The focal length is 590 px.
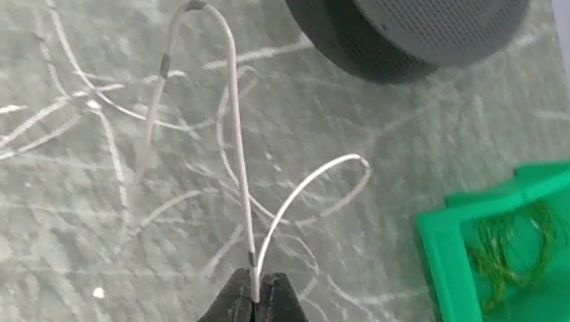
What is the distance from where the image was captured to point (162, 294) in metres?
0.372

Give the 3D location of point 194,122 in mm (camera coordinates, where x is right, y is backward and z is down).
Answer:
(-60, -392, -25)

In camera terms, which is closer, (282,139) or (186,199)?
(186,199)

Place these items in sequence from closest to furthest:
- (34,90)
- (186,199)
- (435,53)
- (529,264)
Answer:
(34,90), (186,199), (435,53), (529,264)

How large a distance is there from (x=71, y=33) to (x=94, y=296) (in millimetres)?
158

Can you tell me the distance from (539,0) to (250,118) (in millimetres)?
334

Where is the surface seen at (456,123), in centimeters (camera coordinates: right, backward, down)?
(14.6, -50.9, -3.1)

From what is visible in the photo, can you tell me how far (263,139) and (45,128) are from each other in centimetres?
14.3

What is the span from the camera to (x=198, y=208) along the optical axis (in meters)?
0.389

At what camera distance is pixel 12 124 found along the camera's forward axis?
0.338 metres

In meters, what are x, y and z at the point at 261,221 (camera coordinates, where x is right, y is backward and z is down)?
(-0.017, -0.410, 0.043)

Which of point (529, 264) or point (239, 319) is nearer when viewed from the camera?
point (239, 319)

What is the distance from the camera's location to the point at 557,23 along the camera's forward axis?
1.920ft

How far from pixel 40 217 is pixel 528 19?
0.463 meters

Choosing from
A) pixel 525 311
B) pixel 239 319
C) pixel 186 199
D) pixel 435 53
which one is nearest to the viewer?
pixel 239 319

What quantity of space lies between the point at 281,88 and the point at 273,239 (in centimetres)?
10.7

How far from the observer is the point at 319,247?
432mm

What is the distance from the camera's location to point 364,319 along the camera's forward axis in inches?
17.62

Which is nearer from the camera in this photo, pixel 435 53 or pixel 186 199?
pixel 186 199

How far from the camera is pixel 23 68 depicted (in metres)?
0.343

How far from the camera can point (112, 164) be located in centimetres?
36.3

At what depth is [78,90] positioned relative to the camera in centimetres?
35.7

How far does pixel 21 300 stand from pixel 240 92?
0.629 ft
